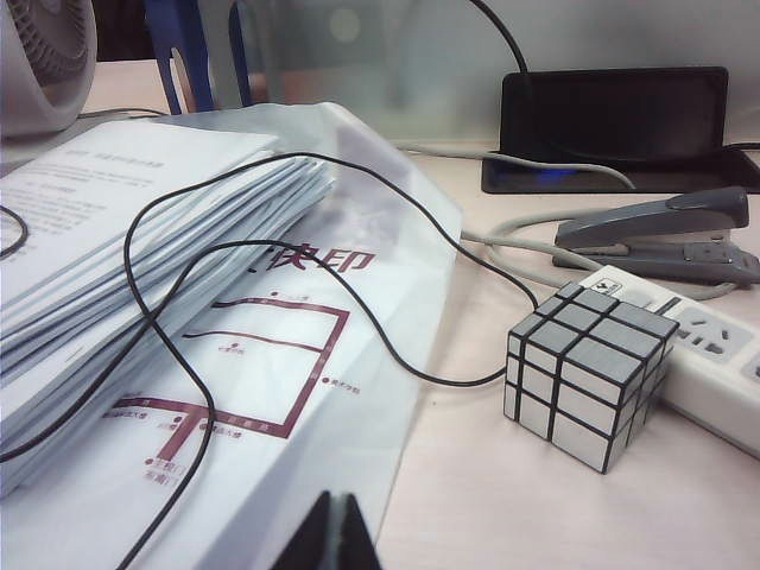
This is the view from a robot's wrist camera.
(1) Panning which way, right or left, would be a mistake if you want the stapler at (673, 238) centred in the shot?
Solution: left
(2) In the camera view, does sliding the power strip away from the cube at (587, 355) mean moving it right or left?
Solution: right
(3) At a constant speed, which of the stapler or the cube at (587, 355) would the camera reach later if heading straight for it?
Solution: the stapler
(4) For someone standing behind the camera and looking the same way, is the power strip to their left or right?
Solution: right
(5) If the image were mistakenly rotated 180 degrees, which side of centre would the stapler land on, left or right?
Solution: left
